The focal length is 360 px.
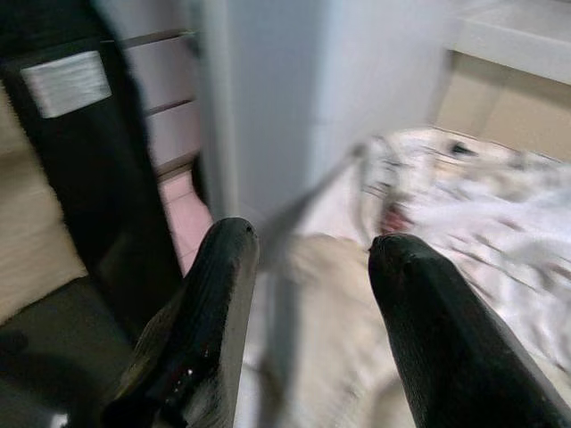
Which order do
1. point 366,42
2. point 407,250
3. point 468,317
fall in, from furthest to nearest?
point 366,42 > point 407,250 > point 468,317

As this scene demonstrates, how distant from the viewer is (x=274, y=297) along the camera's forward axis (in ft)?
0.852

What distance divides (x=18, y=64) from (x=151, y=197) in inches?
7.74

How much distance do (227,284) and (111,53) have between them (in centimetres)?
34.7

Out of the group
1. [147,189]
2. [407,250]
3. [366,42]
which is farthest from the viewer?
[147,189]

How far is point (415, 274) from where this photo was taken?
75mm

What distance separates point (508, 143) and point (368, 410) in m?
0.377

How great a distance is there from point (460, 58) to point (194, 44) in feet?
0.989

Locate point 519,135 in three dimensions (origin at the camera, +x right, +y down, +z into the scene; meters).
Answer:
(0.273, -0.086, 0.416)

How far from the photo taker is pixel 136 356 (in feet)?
0.192

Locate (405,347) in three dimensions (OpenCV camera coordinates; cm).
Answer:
(2.7, 3.0, 8.0)

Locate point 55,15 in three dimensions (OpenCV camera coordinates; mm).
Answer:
(-188, -160, 296)

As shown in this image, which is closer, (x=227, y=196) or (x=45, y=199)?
(x=45, y=199)

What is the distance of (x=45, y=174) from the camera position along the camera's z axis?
0.342 m

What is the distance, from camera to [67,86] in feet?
1.057

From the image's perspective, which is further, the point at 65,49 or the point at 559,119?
the point at 559,119

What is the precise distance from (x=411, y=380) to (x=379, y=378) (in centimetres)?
14.0

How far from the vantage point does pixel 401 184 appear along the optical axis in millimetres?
310

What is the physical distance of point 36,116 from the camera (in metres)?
0.314

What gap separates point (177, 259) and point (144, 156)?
0.624ft

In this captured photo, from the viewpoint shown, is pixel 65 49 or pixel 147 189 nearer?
pixel 65 49

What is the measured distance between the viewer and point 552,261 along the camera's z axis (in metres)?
0.283

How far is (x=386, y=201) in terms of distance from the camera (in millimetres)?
310
